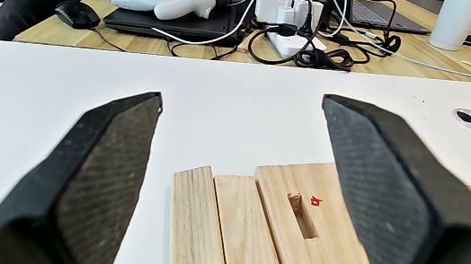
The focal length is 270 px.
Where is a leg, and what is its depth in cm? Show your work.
Location: (193, 238)
Edge pixels: (171, 234), (219, 234)
Size in the image = 219 - 171 = 48 px
True size ≈ 3.3 cm
Distance = focal length · true size / size in the image = 270 · 3.3 / 48 = 18.6 cm
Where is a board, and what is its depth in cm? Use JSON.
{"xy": [315, 248], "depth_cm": 18.8}
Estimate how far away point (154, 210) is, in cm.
22.2
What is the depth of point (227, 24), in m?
0.576
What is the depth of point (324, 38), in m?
0.657
